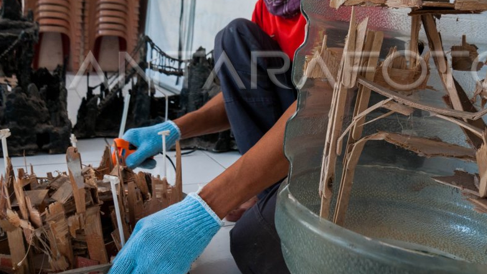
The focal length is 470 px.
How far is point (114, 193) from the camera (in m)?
0.883
